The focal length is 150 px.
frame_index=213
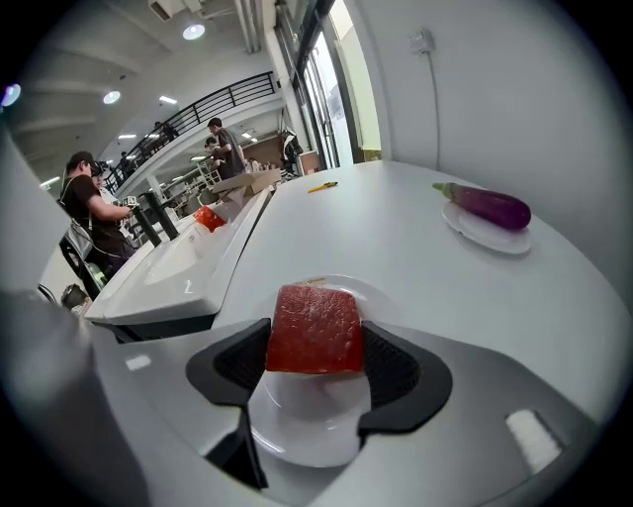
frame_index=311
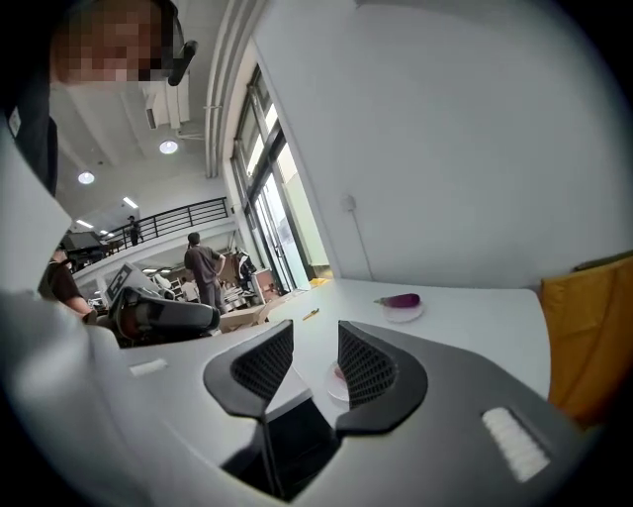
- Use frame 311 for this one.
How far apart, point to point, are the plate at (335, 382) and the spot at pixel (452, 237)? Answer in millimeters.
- 706 mm
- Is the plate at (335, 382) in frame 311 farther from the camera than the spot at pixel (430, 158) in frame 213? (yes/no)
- no
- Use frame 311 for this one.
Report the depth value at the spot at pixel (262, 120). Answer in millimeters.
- 1840 mm
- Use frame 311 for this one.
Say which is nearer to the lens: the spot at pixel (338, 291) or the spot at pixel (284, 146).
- the spot at pixel (338, 291)
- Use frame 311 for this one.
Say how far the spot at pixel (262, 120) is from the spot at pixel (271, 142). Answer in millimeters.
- 720 mm
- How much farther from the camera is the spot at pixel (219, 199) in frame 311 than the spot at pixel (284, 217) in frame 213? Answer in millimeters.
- 3788 mm
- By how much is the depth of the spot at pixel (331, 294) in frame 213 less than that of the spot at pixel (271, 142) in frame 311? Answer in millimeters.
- 1548 mm
